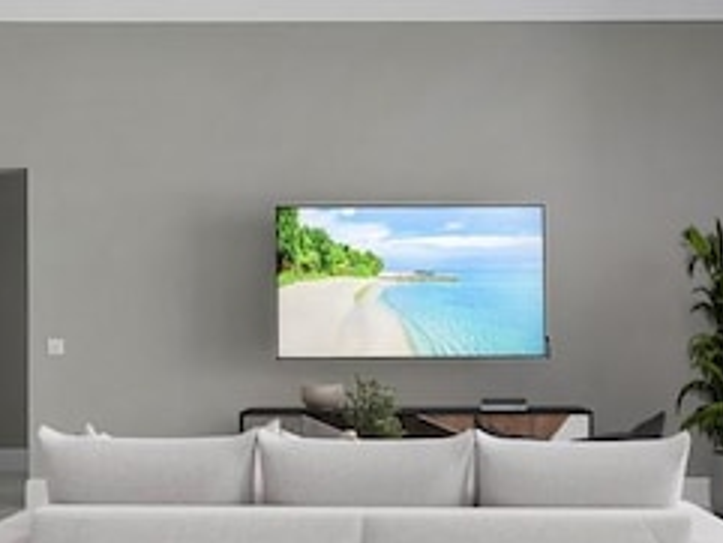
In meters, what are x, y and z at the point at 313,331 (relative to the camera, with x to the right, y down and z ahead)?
(-0.27, 0.35, 7.13)

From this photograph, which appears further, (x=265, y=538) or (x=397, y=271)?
(x=397, y=271)

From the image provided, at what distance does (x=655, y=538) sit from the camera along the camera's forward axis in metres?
2.34

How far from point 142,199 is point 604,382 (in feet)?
9.71

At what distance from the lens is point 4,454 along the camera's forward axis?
978cm

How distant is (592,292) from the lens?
23.8 ft

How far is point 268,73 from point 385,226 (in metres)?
1.18

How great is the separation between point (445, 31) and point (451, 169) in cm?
82

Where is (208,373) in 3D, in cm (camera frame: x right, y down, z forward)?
(-90, 61, 734)

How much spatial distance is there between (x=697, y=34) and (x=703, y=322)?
5.65ft

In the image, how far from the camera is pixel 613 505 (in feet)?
8.22

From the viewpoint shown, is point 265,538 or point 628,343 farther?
point 628,343

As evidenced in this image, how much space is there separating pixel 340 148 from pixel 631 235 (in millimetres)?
1813

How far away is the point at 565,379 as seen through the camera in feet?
23.7

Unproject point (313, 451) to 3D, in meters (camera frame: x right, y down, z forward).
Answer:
(-0.10, 0.39, 2.62)

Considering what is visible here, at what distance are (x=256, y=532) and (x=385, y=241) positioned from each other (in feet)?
15.7

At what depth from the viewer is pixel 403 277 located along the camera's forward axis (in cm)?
708

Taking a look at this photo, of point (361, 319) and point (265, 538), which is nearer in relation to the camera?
point (265, 538)

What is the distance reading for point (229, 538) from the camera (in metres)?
2.38

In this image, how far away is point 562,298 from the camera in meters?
7.23

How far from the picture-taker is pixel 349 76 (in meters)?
7.34
